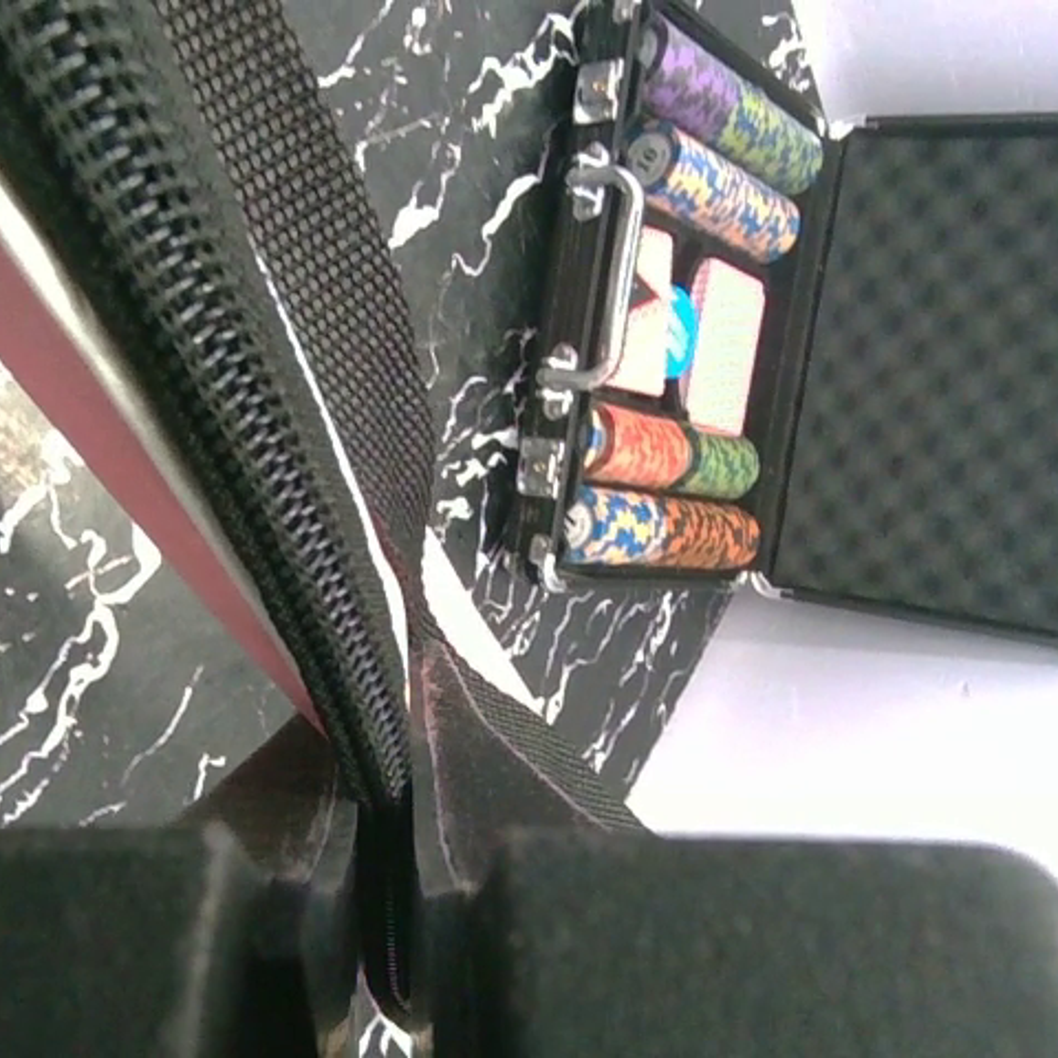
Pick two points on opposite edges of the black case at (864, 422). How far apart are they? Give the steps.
Actual size ≈ 29.9 cm
Edge pixels: (837, 603), (910, 117)
Size in the image = √((910 − 837)² + (603 − 117)²) = 491 px
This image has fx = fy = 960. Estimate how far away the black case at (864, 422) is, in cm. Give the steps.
Depth = focal length × actual size / size in the image = 960 × 29.9 / 491 = 58.5 cm
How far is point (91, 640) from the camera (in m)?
0.353
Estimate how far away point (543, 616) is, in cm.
53.2
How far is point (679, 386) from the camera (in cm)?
54.3
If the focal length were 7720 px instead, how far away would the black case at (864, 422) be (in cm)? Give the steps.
Depth = focal length × actual size / size in the image = 7720 × 29.9 / 491 = 470.1 cm
